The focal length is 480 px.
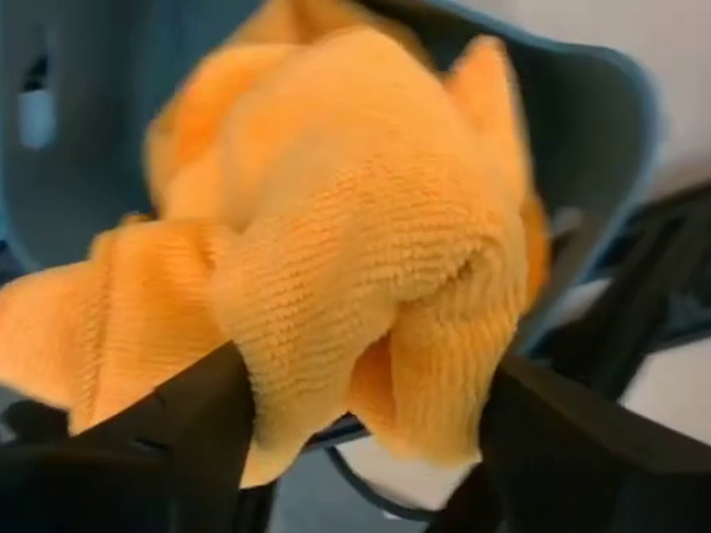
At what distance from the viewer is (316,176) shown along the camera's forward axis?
0.276 ft

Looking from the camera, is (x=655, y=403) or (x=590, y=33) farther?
(x=655, y=403)

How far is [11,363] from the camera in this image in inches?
4.27

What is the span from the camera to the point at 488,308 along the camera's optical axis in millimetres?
82

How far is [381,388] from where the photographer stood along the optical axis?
0.315 ft

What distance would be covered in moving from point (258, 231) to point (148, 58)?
0.582ft

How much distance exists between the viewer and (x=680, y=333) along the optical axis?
0.824ft

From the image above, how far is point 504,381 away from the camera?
0.287 ft

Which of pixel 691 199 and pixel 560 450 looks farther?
pixel 691 199

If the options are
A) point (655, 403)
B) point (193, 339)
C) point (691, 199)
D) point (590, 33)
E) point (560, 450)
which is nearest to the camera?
point (560, 450)

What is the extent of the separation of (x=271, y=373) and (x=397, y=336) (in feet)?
0.08

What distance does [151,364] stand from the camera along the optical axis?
0.10m

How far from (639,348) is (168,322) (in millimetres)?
178

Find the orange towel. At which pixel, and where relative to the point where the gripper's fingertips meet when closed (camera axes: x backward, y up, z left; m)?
(347, 320), offset (0.028, 0.010, 0.004)

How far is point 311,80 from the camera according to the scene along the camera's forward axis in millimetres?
101

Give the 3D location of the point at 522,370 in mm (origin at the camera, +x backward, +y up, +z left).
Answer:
(-87, -19, -29)

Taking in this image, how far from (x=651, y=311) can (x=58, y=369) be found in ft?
0.67

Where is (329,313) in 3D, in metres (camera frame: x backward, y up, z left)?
(-0.081, -0.008, 0.005)
